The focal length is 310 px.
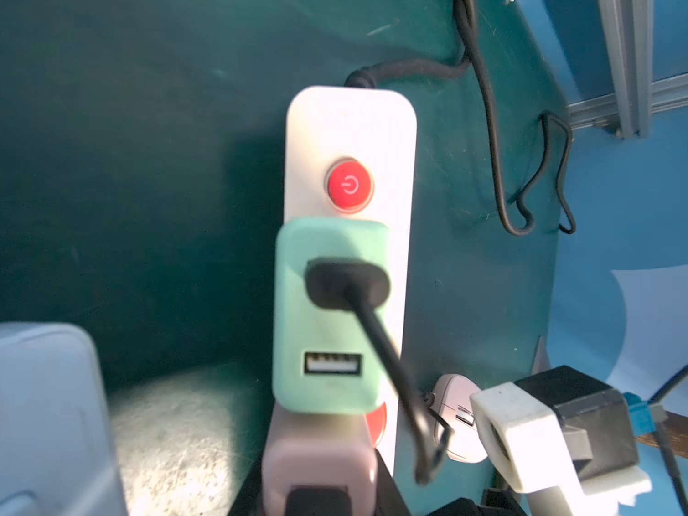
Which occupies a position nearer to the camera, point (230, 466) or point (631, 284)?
point (230, 466)

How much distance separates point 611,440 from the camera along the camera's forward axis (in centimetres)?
12.2

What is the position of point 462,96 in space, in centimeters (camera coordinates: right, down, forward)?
(9.1, -11.7, 26.2)

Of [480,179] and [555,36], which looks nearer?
[480,179]

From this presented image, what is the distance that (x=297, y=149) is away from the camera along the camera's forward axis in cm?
9.8

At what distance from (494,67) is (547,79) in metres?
0.194

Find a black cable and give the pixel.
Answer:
(387, 358)

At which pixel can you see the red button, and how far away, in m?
(350,186), 0.097 m

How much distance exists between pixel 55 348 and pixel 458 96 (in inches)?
11.06

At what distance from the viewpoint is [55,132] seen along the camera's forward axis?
7.9 centimetres

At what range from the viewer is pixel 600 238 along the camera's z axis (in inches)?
23.07

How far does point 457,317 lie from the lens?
0.933 ft

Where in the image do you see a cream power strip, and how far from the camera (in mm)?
(352,126), 99 mm

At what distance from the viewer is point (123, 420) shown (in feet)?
0.299

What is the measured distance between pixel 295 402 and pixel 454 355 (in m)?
0.248

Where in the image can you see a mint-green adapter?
[328,316]

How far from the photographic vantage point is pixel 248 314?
0.408 feet

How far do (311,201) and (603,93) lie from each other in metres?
0.602

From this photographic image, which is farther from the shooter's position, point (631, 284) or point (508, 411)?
point (631, 284)

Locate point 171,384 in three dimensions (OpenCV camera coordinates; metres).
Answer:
(-0.063, 0.043, 0.102)

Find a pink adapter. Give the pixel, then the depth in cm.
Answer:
(313, 451), 6.6 cm

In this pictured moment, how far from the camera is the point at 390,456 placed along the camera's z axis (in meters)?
0.115
